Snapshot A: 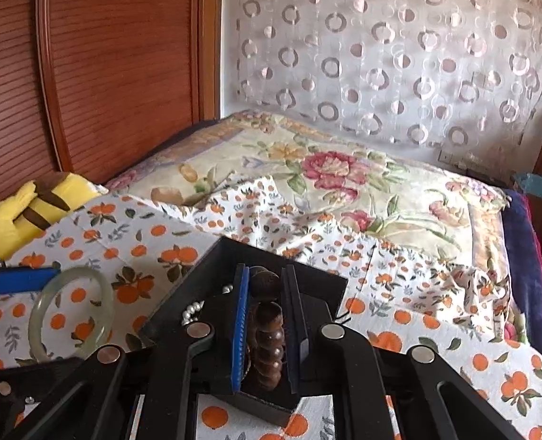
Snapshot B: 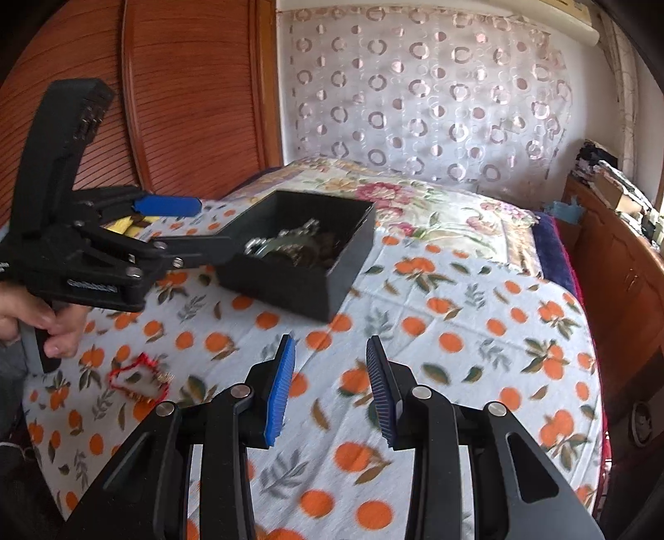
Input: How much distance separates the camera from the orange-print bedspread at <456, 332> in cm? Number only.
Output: 19.7
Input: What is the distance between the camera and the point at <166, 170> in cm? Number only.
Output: 78.1
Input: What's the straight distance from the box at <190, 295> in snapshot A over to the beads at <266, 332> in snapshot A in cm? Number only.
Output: 14.6
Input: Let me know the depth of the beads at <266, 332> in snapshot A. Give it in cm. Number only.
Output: 11.9
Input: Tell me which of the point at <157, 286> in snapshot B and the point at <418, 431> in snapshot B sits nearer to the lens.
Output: point at <418, 431> in snapshot B
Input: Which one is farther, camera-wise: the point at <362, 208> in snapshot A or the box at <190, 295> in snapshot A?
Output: point at <362, 208> in snapshot A
